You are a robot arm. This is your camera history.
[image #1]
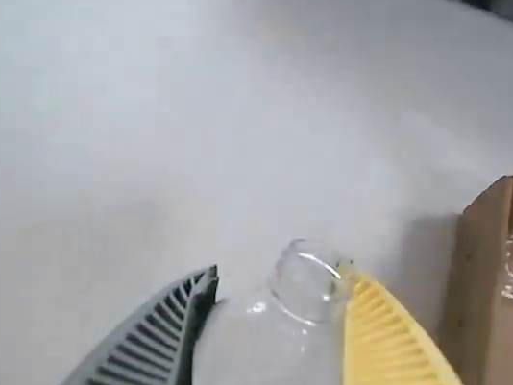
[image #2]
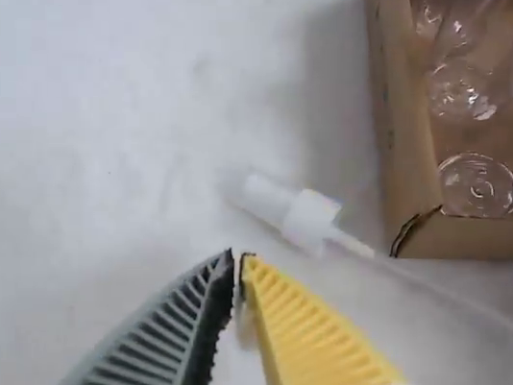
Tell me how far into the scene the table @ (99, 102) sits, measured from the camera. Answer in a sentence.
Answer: I'd say 21.1 centimeters.
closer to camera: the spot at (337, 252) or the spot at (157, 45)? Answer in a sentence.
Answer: The spot at (337, 252) is nearer.
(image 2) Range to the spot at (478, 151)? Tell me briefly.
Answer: Somewhere near 18.8 centimeters.
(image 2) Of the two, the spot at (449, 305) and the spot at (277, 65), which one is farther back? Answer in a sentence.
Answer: That's the spot at (277, 65).
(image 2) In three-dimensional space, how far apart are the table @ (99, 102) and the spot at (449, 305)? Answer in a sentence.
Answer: I'd say 17.7 centimeters.
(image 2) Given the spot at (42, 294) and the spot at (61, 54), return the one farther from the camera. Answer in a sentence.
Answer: The spot at (61, 54) is the farther one.
